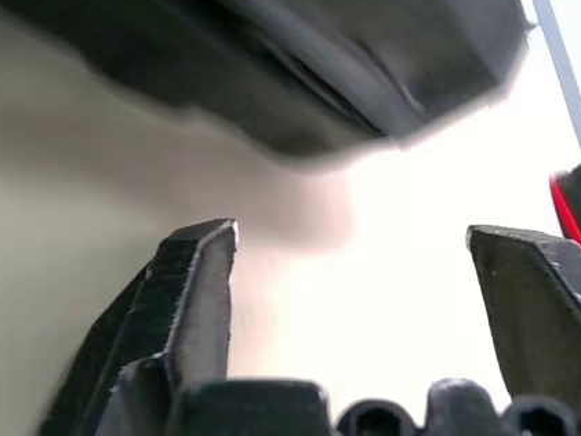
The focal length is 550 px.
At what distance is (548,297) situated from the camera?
0.073 metres

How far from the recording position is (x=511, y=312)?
0.088 m

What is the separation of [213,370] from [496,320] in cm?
5.1

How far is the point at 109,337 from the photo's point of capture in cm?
6.7

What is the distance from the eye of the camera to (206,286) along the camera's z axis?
0.264 feet

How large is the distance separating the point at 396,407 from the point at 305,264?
0.270ft

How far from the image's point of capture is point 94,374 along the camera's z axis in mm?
63

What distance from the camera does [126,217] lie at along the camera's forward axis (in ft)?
0.336

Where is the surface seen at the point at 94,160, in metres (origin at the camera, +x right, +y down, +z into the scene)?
(-0.036, -0.011, 0.101)

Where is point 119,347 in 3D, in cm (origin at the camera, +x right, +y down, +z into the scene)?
(-2.0, 1.5, 6.4)

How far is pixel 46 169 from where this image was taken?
0.315 feet

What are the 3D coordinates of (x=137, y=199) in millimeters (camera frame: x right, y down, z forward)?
(-29, -4, 105)

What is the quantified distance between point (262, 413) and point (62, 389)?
24mm

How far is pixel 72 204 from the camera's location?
96mm

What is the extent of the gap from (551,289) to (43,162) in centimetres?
8.4

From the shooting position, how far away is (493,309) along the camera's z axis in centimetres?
9.8

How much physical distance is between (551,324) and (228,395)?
0.147ft
